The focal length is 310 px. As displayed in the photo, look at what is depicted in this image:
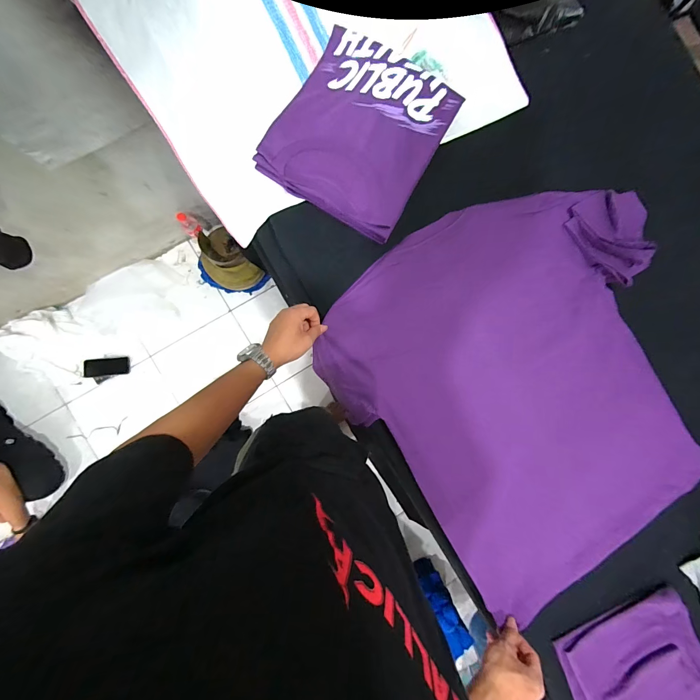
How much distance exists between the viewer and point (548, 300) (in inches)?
24.69

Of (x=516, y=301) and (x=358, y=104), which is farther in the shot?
(x=516, y=301)

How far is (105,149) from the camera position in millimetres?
837

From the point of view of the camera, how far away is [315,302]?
25.71 inches

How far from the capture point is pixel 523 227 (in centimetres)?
63.9

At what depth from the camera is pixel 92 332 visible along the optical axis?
1.321 metres

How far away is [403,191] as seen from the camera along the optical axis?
0.575m

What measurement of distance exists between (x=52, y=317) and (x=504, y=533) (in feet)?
5.543

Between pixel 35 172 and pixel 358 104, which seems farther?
pixel 35 172

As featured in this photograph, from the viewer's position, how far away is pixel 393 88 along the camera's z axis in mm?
577

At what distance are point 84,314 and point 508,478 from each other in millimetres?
1621

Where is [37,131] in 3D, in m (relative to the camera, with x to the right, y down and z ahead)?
(-0.696, -0.488, 0.697)

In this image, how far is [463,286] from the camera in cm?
64.5

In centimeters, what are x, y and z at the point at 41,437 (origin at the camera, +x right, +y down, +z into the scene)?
(-123.6, 34.9, 125.1)

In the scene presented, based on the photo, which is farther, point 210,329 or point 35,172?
point 210,329

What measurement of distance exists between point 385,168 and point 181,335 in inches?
45.66

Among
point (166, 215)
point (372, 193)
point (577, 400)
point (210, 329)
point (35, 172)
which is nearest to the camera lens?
point (372, 193)

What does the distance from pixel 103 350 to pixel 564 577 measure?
1.630m

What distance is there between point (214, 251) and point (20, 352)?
879 millimetres

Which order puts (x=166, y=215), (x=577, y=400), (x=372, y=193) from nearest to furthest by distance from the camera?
(x=372, y=193), (x=577, y=400), (x=166, y=215)

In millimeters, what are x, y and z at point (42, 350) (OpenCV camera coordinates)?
(-1164, 1, 1184)

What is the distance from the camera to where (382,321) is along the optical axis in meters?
0.590

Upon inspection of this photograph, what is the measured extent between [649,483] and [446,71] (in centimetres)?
92.2
